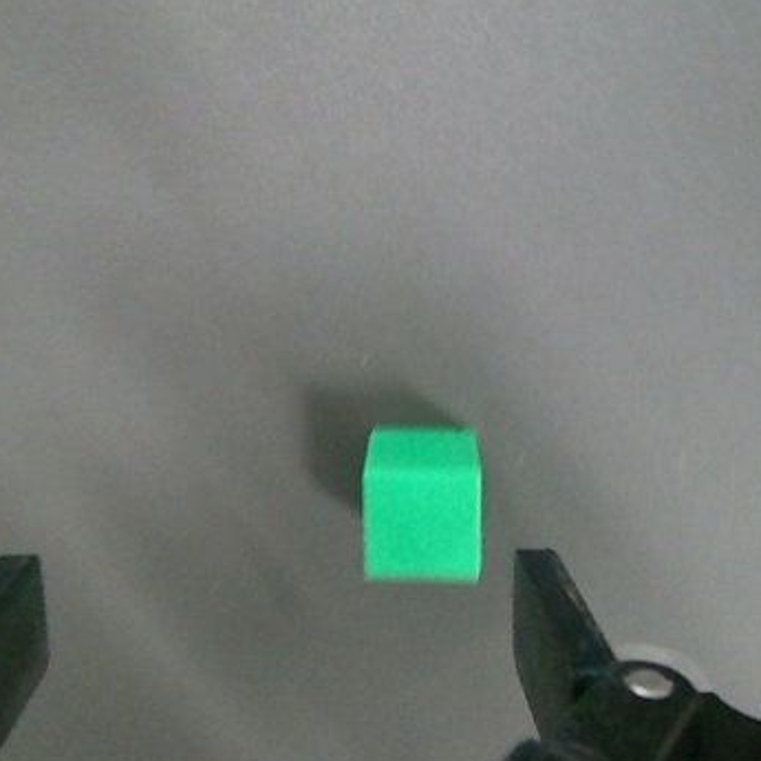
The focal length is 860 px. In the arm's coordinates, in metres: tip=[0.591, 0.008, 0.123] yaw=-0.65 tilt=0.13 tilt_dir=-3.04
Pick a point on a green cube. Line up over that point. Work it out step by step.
Green cube: pixel (424, 468)
Where the gripper would land: (337, 417)
Gap right in the picture ≈ 0.027 m
Gap up in the picture ≈ -0.006 m
Picture right, in the arm's axes = (cos(yaw), sin(yaw)) = (cos(-0.65), sin(-0.65)) = (0.796, -0.605)
Picture up, in the arm's axes = (-sin(yaw), cos(yaw)) = (0.605, 0.796)
Move = gap right · picture right + gap up · picture up = 0.027 · (0.796, -0.605) + (-0.006) · (0.605, 0.796) = (0.018, -0.021) m
Goal = tip + move = (0.591, 0.008) + (0.018, -0.021) = (0.609, -0.013) m
Distance to move = √(0.018² + (-0.021)²) = 0.028 m
Lined up before moving (within 0.02 m)? 0.028 ≥ 0.02, so no
